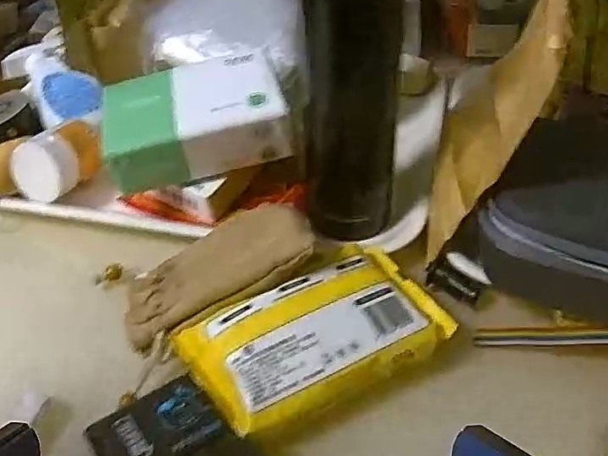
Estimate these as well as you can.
Between saying the white tray @ <95, 203> is on the photo's right and saying it is on the photo's left, which is the mistake, the second or the first? the first
Suppose a toy car drives from the white tray @ <95, 203> straight to the photo's right side. Does it have to cross the middle of the photo? yes
